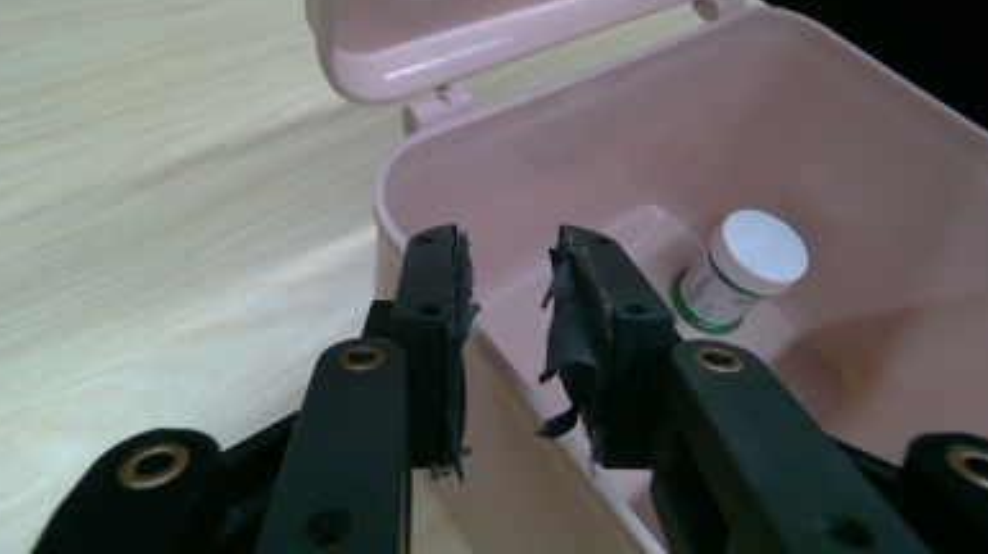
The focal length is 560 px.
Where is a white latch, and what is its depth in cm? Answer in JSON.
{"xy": [447, 101], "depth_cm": 15.9}
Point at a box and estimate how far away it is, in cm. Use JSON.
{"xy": [750, 116], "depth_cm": 26.9}
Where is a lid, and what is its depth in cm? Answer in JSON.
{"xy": [429, 8], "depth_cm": 15.7}
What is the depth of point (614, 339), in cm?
7.6
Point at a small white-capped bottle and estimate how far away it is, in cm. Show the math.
Location: (755, 262)
Edges: (689, 322), (787, 224)
Span in the image = √((787 − 689)² + (322 − 224)²) = 139 px
Actual span ≈ 6.6 cm
Distance from the camera = focal length × actual span ÷ span in the image = 560 × 6.6 ÷ 139 = 26.6 cm
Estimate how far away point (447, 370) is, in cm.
7.7
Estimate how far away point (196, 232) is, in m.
0.271
